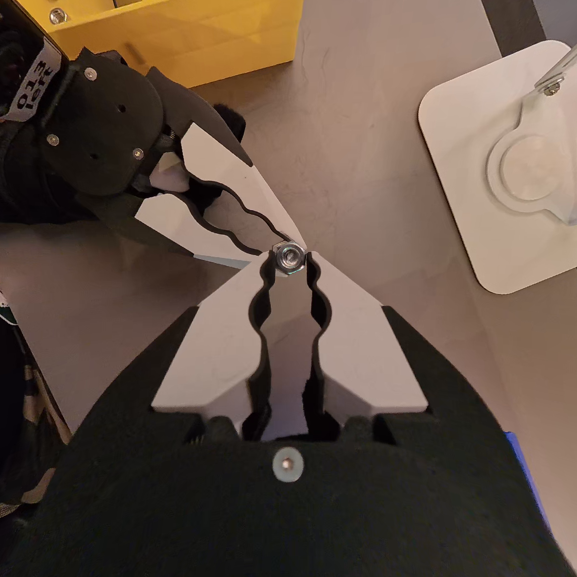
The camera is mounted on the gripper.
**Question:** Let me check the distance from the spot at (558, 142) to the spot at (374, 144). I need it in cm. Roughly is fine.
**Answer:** Roughly 18 cm.

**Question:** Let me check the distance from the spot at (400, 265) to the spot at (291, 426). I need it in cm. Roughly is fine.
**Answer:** Roughly 21 cm.

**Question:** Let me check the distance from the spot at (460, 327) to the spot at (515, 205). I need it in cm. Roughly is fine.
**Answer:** Roughly 14 cm.

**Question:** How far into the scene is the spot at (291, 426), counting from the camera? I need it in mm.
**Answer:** Roughly 298 mm.

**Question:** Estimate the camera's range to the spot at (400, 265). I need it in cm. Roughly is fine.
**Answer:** Roughly 28 cm.

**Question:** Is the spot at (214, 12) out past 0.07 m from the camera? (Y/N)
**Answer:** Y.

